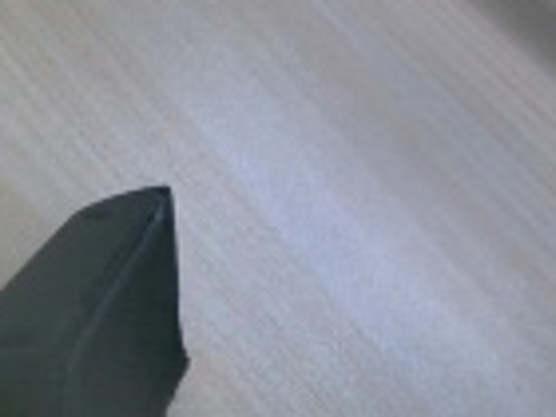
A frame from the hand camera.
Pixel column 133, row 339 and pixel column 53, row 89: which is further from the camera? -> Pixel column 53, row 89.
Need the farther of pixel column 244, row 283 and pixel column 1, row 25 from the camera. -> Pixel column 1, row 25.
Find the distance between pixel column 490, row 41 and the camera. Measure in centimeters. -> 15 centimetres.
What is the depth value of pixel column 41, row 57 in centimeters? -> 16 centimetres.
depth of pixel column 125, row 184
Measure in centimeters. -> 15 centimetres.
